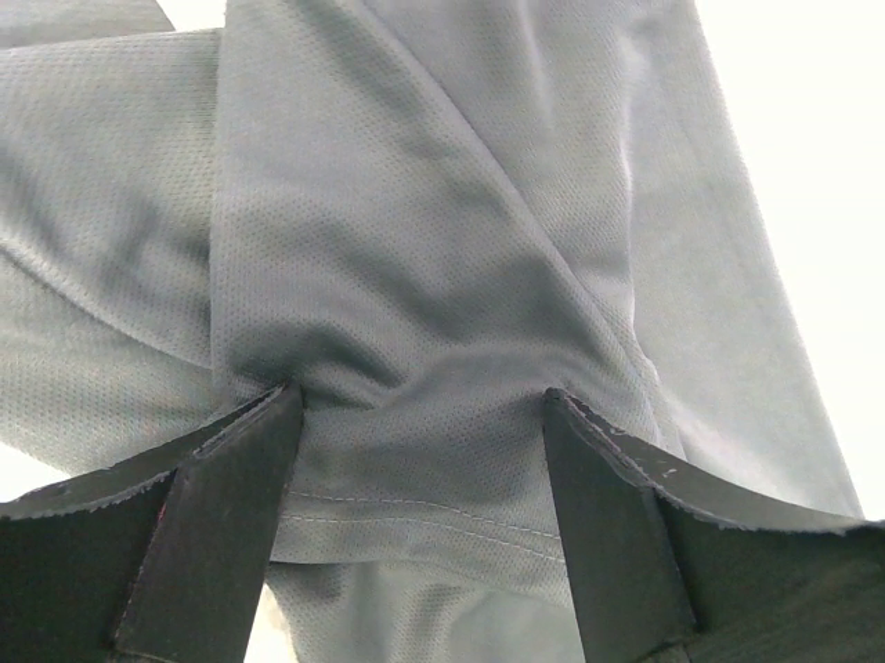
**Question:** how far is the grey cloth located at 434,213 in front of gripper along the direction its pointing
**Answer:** 39 mm

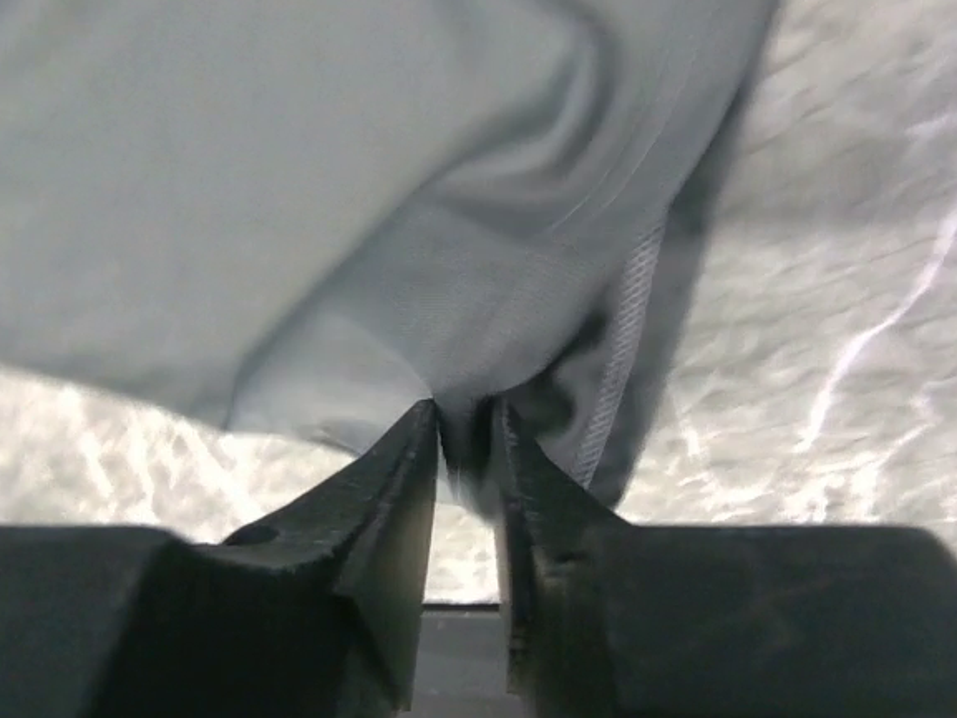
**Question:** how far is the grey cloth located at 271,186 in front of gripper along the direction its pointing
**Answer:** 87 mm

